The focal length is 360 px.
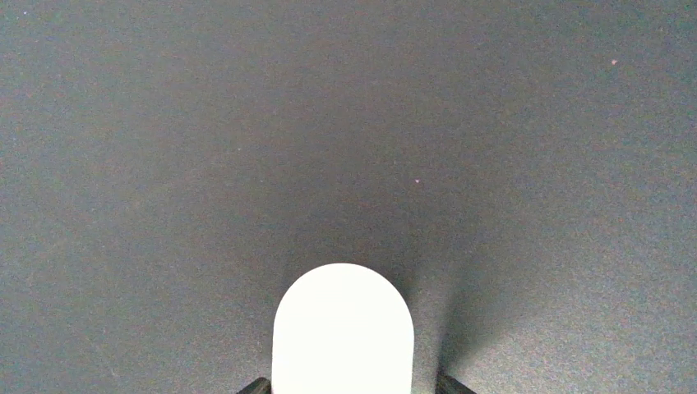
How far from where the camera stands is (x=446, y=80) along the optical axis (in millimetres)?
110

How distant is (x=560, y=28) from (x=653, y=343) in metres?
0.10

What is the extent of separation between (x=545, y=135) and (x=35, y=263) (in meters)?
0.18

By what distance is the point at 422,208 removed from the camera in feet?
0.37

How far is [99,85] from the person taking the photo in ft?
0.42

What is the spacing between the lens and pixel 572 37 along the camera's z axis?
10.4 centimetres

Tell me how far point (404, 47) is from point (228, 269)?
0.09 m

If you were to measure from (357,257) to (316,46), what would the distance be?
0.07m

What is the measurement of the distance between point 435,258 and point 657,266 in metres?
0.06

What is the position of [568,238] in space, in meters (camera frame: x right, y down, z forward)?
(0.066, 0.012, 0.105)

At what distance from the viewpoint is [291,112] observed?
118mm

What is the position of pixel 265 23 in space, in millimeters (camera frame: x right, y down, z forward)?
(-26, -59, 119)

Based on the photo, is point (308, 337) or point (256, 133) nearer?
point (308, 337)

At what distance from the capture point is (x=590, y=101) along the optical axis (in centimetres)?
10.4

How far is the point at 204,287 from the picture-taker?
4.84 inches

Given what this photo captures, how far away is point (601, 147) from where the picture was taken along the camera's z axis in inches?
4.07

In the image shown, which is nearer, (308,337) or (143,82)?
(308,337)

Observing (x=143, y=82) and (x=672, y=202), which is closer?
(x=672, y=202)

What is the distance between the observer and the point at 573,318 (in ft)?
0.34

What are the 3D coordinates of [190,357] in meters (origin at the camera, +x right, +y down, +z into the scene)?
(-0.054, 0.056, 0.124)
